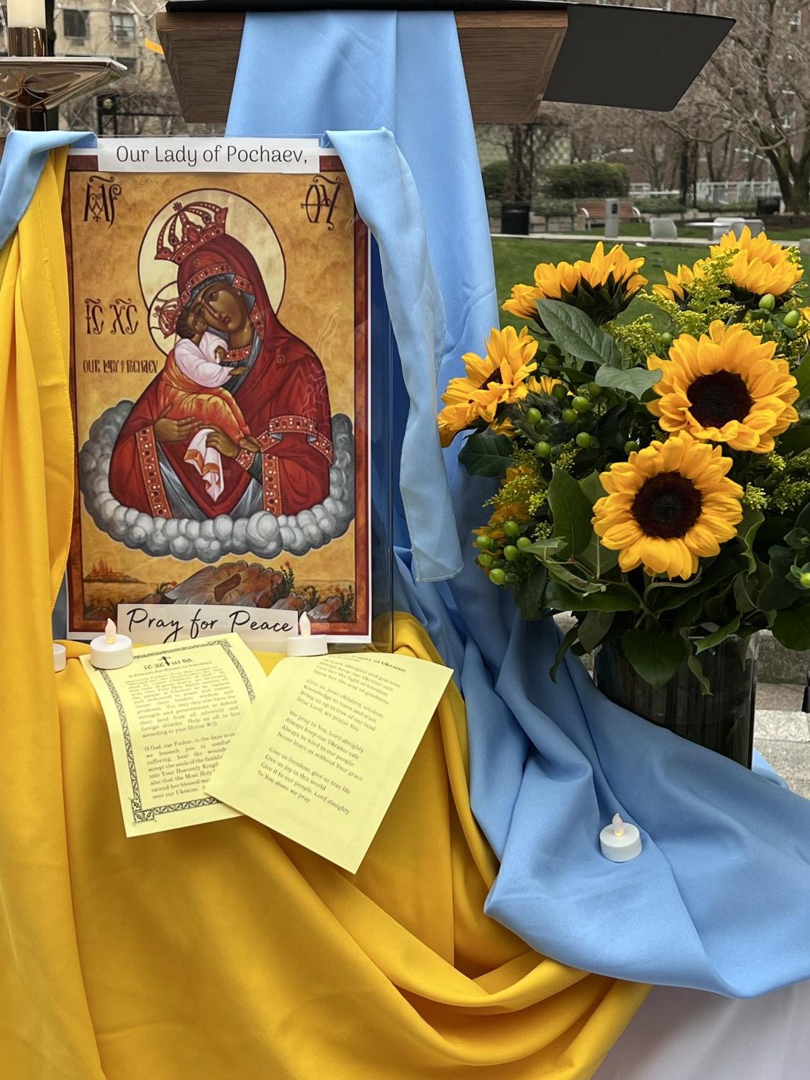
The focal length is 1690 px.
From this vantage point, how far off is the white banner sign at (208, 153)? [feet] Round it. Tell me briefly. Approximately 5 feet.
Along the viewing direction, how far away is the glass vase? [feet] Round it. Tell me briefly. 5 feet, roughly.
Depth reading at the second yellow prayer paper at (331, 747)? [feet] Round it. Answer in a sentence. It's 5 feet away.
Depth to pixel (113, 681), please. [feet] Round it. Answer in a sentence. Pixel (113, 681) sits about 5 feet away.
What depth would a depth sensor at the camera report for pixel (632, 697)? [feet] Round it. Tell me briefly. 5 feet.
